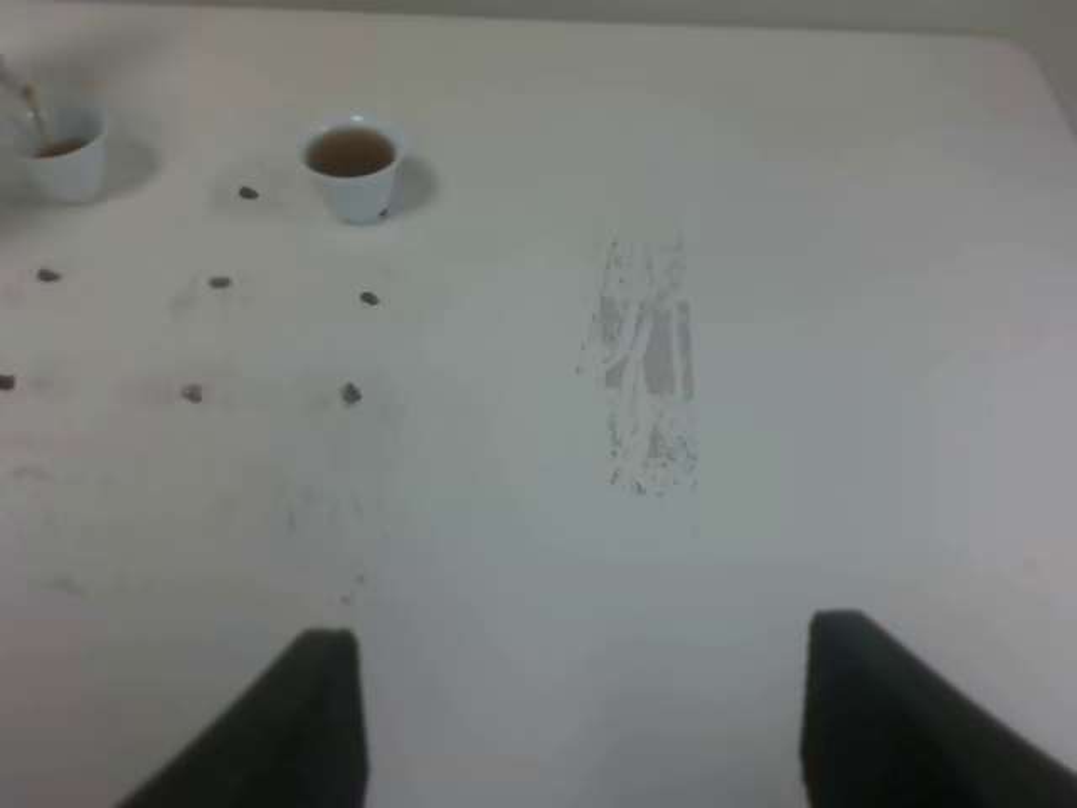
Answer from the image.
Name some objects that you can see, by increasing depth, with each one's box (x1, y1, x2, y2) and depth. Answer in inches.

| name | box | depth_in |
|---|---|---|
| white cup | [300, 114, 406, 224] | 20.8 |
| white cup | [13, 104, 108, 204] | 21.2 |

